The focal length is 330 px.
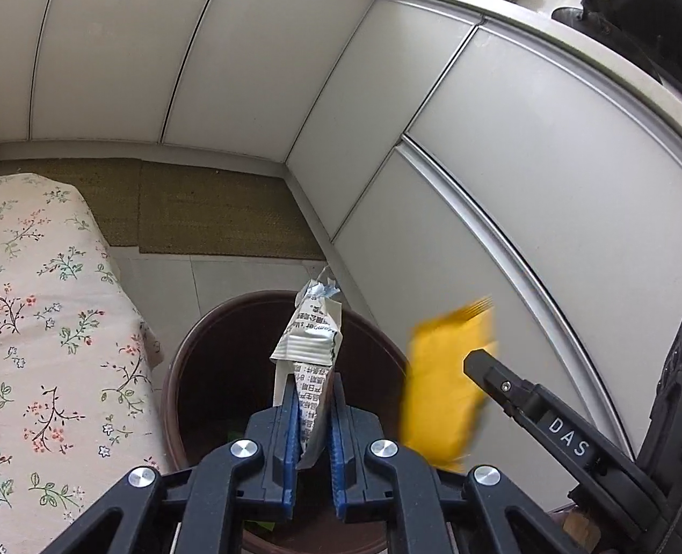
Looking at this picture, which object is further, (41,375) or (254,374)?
(254,374)

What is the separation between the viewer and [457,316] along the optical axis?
24.7cm

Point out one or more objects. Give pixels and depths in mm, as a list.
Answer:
- white wrapper [312,340]: 103 mm
- brown bin [191,356]: 239 mm

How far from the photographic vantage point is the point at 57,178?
605 mm

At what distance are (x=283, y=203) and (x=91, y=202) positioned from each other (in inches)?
22.71

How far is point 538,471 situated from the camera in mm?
376

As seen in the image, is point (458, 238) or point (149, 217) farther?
point (149, 217)

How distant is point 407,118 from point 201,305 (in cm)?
56.9

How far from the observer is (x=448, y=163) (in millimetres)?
555

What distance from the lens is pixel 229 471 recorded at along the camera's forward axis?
0.205 ft

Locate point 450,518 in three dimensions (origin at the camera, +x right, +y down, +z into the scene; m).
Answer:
(0.028, 0.056, 0.060)

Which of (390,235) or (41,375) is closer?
(41,375)

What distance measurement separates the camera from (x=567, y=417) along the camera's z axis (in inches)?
3.81

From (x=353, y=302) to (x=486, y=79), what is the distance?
0.582 m

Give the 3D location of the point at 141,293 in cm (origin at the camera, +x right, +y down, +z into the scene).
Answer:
(-38.2, 2.5, 55.4)

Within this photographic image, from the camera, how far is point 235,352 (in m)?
0.325

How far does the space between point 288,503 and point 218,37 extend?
908 mm

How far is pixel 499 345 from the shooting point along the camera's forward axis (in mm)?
468
